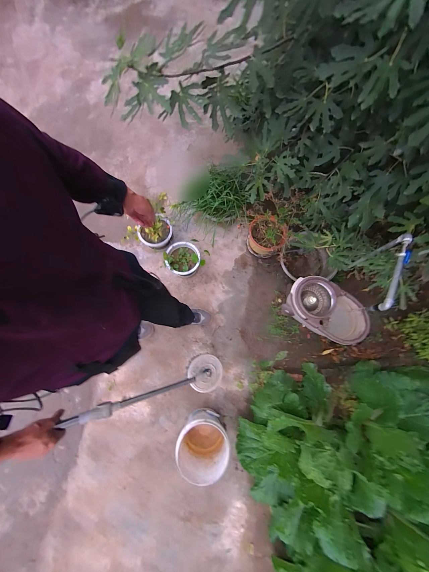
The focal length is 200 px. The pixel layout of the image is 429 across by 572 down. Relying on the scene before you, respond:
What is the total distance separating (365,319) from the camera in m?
1.137

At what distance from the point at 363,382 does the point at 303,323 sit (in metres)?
0.443

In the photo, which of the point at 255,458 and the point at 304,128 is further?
the point at 304,128

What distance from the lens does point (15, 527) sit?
1.049m

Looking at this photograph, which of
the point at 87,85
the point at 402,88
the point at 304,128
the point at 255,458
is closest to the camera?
the point at 402,88

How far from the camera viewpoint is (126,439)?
1.182 meters

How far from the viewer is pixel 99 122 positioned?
1.747 meters

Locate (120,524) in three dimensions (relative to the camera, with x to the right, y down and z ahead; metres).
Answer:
(-0.491, 1.244, 1.058)

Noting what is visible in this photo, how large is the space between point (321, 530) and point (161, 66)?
222.8 centimetres

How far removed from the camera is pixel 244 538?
1089 mm

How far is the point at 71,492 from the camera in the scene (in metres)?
1.102

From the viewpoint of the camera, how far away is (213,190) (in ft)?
4.352

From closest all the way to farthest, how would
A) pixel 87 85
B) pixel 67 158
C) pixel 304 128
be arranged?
pixel 67 158 < pixel 304 128 < pixel 87 85

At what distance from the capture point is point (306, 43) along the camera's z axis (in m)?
0.947

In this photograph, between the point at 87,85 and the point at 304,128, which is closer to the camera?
the point at 304,128

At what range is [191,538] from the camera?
1068mm

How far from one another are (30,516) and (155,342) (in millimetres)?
1052

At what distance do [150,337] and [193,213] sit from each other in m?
0.887

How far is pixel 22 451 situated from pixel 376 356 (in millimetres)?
1687

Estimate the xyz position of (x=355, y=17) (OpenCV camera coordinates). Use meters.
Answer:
(0.444, -0.846, 0.642)

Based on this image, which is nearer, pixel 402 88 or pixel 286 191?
pixel 402 88

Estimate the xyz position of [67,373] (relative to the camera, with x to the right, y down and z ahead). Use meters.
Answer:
(-0.299, 0.177, 0.413)

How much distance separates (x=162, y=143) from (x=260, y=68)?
98.5cm
